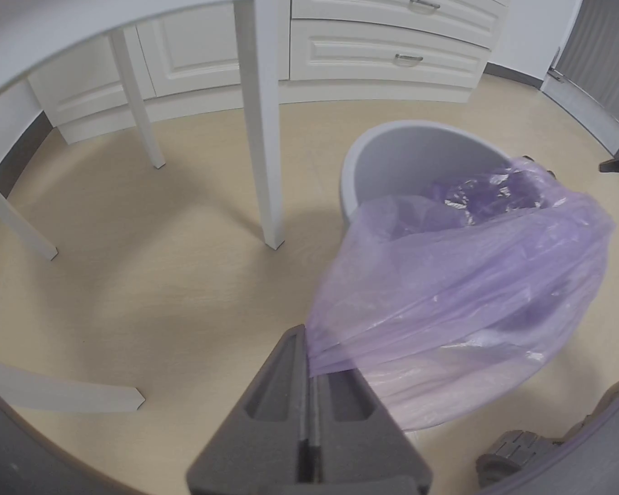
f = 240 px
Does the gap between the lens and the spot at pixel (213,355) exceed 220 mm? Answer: Yes.
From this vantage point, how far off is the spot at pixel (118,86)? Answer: Approximately 441 mm.
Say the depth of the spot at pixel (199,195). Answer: Approximately 455 mm.
